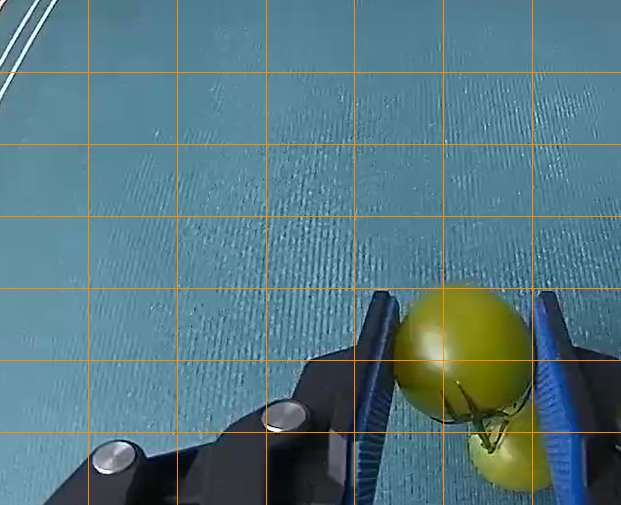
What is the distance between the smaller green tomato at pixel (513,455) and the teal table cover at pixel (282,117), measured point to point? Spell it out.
Seventeen centimetres
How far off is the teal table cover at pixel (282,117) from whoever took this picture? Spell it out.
Twenty-five centimetres
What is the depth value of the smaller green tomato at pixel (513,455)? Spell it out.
Fifteen centimetres
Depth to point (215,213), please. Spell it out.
Twenty-three centimetres
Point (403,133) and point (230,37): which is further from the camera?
Point (230,37)
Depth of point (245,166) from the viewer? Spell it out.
Twenty-four centimetres
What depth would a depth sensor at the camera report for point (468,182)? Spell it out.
Twenty-three centimetres
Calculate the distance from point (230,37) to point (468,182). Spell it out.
Fifteen centimetres
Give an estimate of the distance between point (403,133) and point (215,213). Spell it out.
Nine centimetres
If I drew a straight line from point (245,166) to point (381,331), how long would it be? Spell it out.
Fourteen centimetres
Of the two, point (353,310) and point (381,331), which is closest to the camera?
Point (381,331)
